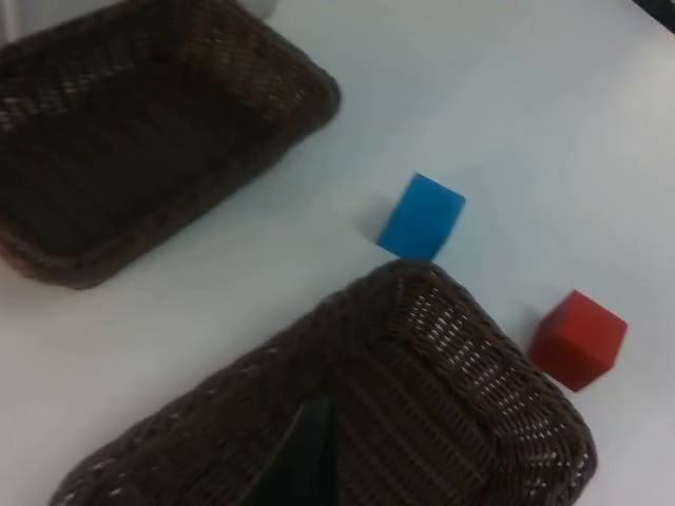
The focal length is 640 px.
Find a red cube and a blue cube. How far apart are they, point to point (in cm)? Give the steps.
Red cube: at (579, 337), depth: about 48.2 cm
Blue cube: at (423, 216), depth: about 50.8 cm
Offset in the image plane: about 14.5 cm
Depth offset = 50.8 - 48.2 = 2.6 cm
Straight-line distance = sqrt(offset in the image plane^2 + depth offset^2) = sqrt(14.5^2 + 2.6^2) = 14.7 cm
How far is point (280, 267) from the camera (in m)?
0.51
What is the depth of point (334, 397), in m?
0.45
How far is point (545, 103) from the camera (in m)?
0.72
